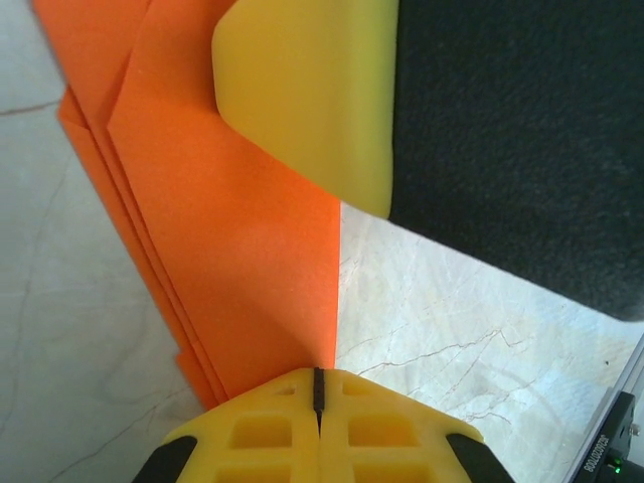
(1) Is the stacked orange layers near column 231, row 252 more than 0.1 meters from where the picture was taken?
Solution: No
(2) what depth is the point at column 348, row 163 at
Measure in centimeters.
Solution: 4.5 centimeters
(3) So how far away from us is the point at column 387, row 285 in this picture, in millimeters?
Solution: 111 millimeters
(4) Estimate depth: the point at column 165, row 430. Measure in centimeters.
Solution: 7.3 centimeters
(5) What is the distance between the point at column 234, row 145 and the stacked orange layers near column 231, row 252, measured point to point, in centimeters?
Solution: 2.0 centimeters
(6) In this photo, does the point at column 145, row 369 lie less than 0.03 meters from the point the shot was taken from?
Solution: No
